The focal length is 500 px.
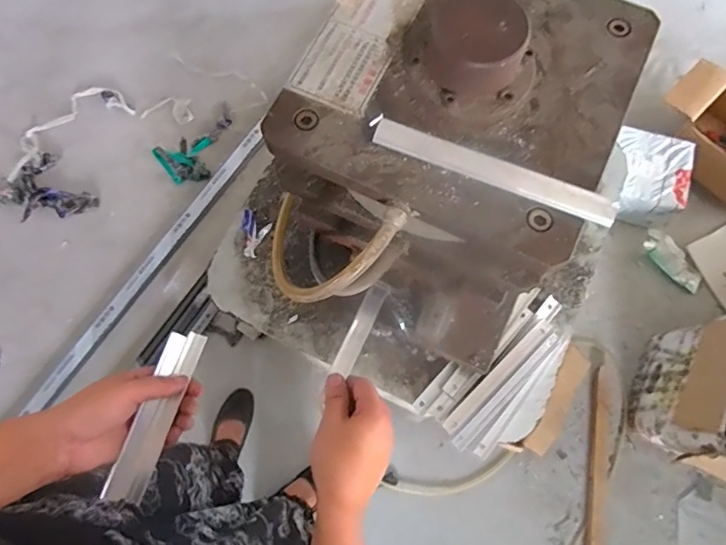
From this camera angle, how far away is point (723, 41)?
179.8 cm

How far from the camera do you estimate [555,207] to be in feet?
1.050

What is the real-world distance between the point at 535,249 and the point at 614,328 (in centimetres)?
134.6

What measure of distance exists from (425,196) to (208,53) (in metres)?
1.752

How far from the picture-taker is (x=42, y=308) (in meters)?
1.474

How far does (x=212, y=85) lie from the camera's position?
1.649 meters

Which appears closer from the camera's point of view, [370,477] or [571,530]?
[370,477]

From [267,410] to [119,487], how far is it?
97.9cm

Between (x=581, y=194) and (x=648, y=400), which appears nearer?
(x=581, y=194)

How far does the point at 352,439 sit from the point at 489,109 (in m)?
0.286

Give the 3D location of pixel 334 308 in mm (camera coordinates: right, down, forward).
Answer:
(-33, 42, 577)

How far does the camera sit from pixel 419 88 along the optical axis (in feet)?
1.111

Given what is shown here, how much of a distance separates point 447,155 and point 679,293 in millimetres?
1495

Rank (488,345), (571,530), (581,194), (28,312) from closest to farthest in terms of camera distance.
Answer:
(581,194), (488,345), (571,530), (28,312)

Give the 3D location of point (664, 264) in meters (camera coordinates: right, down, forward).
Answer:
(0.912, -0.025, 1.510)

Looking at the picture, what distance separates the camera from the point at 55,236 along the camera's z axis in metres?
1.530

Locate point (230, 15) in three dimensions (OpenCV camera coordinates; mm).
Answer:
(-487, -948, 1801)

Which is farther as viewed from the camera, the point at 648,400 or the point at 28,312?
the point at 28,312

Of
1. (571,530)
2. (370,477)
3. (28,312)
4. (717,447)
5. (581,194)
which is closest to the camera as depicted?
(581,194)

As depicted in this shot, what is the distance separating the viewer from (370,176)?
0.329 meters

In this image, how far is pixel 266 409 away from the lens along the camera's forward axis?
4.660 ft

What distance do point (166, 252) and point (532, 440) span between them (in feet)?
3.797

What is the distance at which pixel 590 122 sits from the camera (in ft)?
1.116
